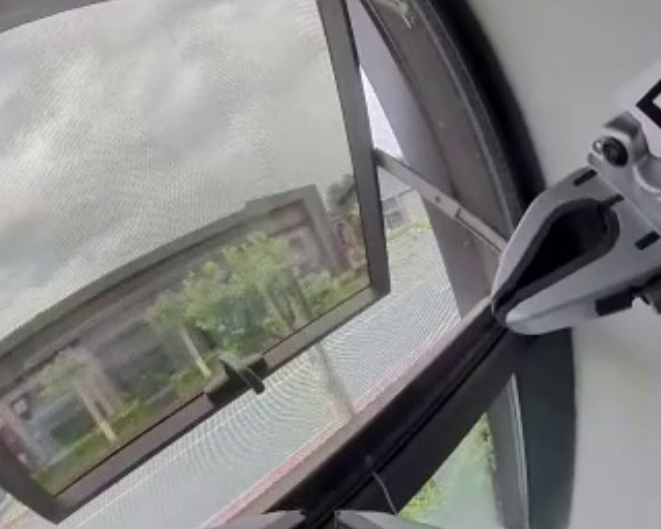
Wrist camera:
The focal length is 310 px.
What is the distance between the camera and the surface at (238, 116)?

approximately 0.472 metres

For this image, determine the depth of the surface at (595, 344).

approximately 0.432 metres

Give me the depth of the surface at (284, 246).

approximately 0.548 metres

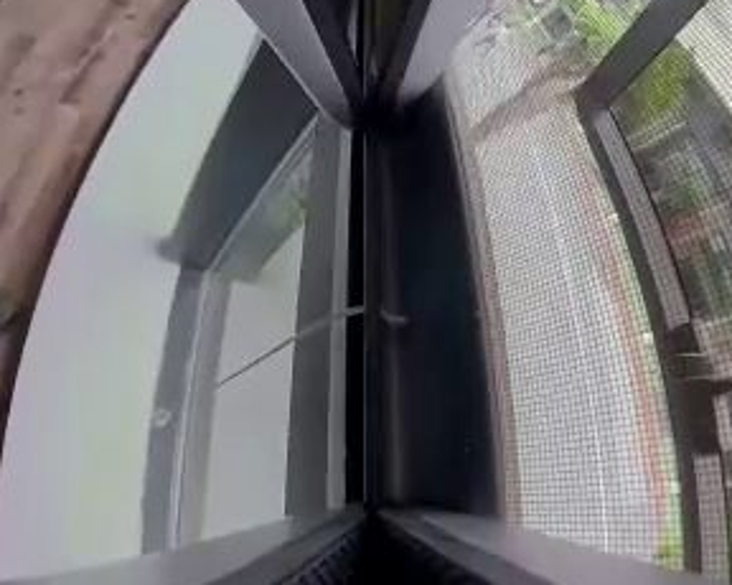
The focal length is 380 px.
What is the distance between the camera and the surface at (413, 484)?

approximately 0.110 metres

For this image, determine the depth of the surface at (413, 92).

approximately 0.149 metres

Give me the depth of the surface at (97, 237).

approximately 0.833 metres

